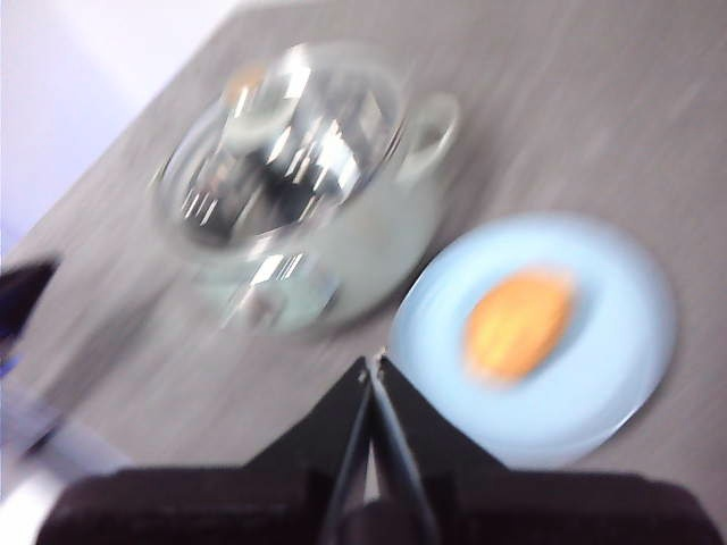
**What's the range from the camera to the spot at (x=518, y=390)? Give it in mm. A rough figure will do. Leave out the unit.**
388

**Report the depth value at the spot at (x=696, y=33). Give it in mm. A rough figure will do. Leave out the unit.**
542

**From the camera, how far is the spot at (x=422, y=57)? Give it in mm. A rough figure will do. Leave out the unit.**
699

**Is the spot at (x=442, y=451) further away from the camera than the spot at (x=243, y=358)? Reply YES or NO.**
NO

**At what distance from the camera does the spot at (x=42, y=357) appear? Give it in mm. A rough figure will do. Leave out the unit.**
601

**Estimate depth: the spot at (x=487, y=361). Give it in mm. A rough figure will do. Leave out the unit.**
371

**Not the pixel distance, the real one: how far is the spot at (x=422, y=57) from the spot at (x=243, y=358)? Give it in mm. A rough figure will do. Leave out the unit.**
468

